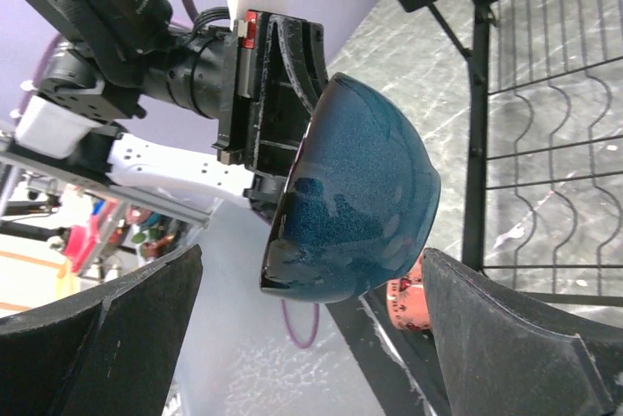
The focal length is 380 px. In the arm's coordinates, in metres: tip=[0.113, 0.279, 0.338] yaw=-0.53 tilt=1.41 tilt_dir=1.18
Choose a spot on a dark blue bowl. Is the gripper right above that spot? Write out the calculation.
Dark blue bowl: at (356, 208)
Spot straight below the gripper: (540, 341)
Gap right in the image ≈ 0.018 m, after correcting for the viewing angle (in raw pixels, the point is left of the landing spot)
Gap up in the image ≈ 0.017 m
Image right, in the arm's axes = (cos(yaw), sin(yaw)) = (cos(-0.53), sin(-0.53)) = (0.863, -0.506)
Image up, in the arm's axes = (-sin(yaw), cos(yaw)) = (0.506, 0.863)
Move = gap right * image right + gap up * image up = 0.018 * (0.863, -0.506) + 0.017 * (0.506, 0.863) = (0.024, 0.006) m
Goal = tip + move = (0.113, 0.279) + (0.024, 0.006) = (0.137, 0.285) m
Distance to move = sqrt(0.024^2 + 0.006^2) = 0.025 m
Lined up (within 0.02 m)? 0.025 >= 0.02, so no
